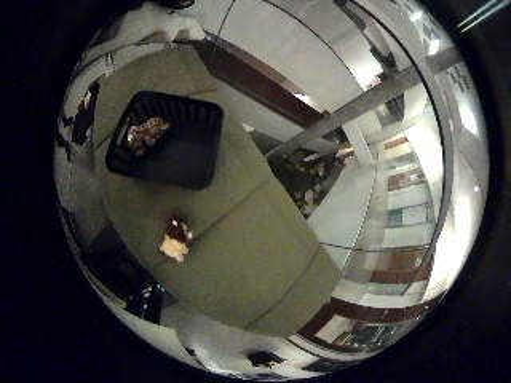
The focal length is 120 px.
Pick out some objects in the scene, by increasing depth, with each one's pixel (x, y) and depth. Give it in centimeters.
1. brown and cream plush toy: [178, 235]; 27.0 cm
2. black plastic basket: [186, 157]; 41.0 cm

